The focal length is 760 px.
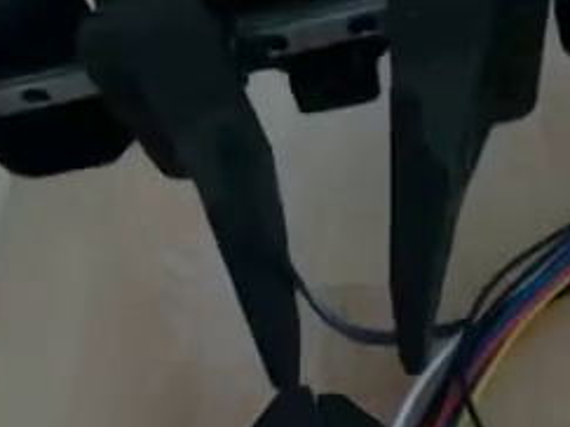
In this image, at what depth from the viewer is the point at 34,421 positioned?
24.5 cm

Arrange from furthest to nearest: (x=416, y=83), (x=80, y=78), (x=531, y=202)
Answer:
(x=531, y=202) → (x=80, y=78) → (x=416, y=83)

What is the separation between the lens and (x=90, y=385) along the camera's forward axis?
251 millimetres

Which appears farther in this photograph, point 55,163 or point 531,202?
point 531,202

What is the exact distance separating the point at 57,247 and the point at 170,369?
2.90 inches

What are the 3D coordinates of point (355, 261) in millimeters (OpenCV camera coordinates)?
(24, 17, 272)

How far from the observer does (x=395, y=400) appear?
0.24m

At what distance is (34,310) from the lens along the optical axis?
273 millimetres

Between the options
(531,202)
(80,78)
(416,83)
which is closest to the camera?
(416,83)

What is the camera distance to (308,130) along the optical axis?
1.031 feet

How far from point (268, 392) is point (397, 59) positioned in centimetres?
12.8

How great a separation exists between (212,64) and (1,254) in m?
0.17

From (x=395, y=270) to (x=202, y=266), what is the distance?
140mm

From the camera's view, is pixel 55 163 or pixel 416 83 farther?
pixel 55 163

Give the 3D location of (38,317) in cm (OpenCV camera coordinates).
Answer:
(-9.0, 3.8, 27.1)

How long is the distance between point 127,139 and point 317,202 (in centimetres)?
9.5

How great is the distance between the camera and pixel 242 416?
0.783 feet

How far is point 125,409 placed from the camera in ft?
0.80

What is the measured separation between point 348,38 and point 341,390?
112mm

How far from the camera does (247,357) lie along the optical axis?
252 millimetres

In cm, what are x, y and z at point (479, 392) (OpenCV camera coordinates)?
(6.0, 5.5, 23.5)

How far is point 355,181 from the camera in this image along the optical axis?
0.967ft
